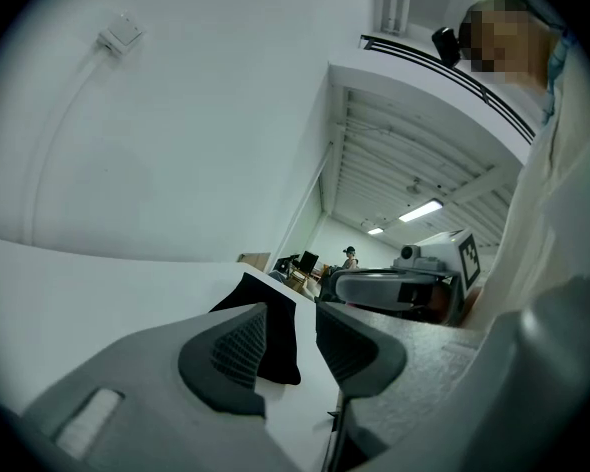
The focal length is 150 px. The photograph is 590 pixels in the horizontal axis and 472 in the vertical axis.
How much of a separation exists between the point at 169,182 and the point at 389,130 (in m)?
2.105

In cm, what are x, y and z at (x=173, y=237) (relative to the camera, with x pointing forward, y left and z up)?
(50.0, 47.7, -1.0)

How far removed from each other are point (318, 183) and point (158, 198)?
3.171 metres

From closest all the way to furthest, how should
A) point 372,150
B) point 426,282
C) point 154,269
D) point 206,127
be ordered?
point 426,282
point 154,269
point 206,127
point 372,150

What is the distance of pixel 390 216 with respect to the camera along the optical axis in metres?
3.505

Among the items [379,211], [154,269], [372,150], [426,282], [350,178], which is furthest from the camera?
[379,211]

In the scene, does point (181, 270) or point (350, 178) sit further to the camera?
point (350, 178)

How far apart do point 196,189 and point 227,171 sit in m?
0.174

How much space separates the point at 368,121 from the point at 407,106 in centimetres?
51.5

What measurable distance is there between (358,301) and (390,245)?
221.76 inches

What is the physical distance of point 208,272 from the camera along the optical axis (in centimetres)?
52.0

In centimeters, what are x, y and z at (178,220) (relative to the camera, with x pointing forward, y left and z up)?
(49.7, 44.9, 5.7)

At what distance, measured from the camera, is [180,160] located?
40.0cm

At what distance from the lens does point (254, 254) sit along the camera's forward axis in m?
1.291

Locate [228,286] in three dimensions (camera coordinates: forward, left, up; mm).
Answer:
(505, 238, -183)

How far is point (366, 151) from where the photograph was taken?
6.390 ft

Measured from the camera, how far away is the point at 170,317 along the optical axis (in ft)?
0.801

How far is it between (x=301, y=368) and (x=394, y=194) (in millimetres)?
3168

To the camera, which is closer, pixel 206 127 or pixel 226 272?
pixel 206 127

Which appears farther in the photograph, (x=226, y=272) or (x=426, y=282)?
(x=226, y=272)

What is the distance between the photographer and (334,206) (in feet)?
15.898

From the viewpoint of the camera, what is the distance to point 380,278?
4.91 inches

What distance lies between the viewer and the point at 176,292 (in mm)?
326
